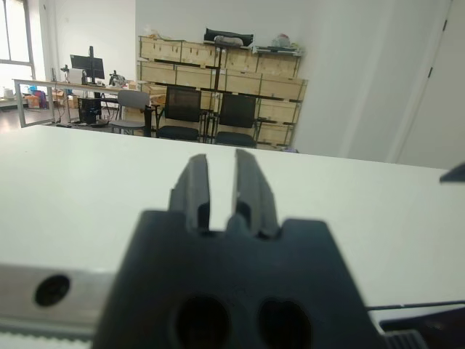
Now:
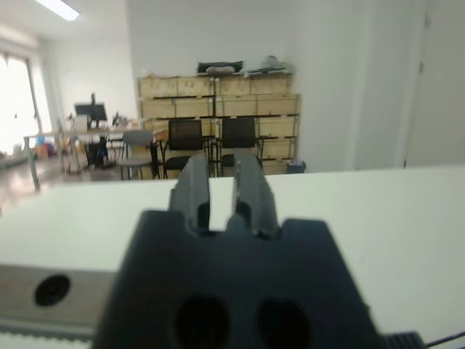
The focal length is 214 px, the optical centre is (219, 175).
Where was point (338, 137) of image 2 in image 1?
[336, 130]
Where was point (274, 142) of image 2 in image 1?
[272, 126]
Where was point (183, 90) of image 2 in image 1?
[187, 56]
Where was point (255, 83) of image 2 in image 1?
[262, 60]
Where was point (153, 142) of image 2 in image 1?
[149, 106]
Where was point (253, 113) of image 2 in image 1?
[256, 92]
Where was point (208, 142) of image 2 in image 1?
[206, 116]
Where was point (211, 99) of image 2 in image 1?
[214, 70]
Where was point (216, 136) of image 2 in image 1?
[215, 110]
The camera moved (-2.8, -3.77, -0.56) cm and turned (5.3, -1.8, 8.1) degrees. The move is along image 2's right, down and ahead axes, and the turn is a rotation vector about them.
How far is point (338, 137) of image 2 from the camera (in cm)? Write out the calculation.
Same point in image 1: (336, 130)
Lens distortion: small
With the camera's turn undone = (336, 130) rotated by (-5.3, 1.8, -8.1) degrees = (336, 133)
Disparity in y = 133 − 137 = -4 px, too small to triangulate
Depth by eye ≈ 248.9 cm
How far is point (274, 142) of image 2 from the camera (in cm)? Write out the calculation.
Same point in image 1: (272, 126)
Lens distortion: small
With the camera's turn undone = (272, 126) rotated by (-5.3, 1.8, -8.1) degrees = (272, 139)
Disparity in y = 139 − 142 = -3 px, too small to triangulate
Depth by eye ≈ 267.3 cm
